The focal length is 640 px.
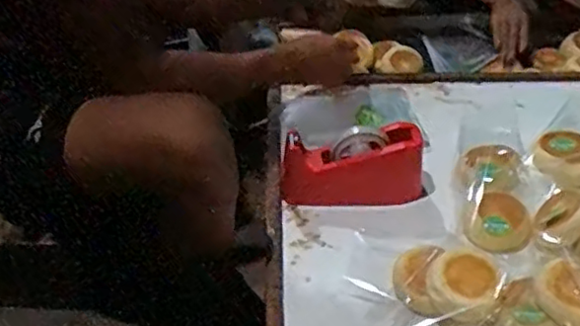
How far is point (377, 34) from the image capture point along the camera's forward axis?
59.74 inches

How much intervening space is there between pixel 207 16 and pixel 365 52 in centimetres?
37.9

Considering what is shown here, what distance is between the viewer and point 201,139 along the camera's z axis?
72.9 cm

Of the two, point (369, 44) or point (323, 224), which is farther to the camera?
point (369, 44)

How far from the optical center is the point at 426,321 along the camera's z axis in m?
0.758

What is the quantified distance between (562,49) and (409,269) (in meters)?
0.872

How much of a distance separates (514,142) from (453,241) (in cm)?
23.1

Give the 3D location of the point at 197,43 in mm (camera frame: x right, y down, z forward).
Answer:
(-183, -236, 1276)

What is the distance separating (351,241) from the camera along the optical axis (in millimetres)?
879

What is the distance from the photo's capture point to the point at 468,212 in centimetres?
89.7

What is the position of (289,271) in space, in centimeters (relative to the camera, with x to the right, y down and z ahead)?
(-0.1, 14.2, 84.9)

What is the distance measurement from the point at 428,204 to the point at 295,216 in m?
0.191

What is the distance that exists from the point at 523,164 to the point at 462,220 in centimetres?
15.6

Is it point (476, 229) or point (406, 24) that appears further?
point (406, 24)

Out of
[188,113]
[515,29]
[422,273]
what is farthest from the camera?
[515,29]

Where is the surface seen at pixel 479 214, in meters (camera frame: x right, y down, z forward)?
(0.261, 0.071, 0.889)

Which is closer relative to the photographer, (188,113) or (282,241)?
(188,113)

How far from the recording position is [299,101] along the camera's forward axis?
1.129 m

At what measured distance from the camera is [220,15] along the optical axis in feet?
4.086

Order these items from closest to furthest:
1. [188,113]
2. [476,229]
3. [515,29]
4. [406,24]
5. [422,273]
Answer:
[188,113] < [422,273] < [476,229] < [515,29] < [406,24]

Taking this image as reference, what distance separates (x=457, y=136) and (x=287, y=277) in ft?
1.274

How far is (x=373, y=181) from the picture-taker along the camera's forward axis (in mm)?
922

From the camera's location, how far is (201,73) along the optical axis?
1.019 meters
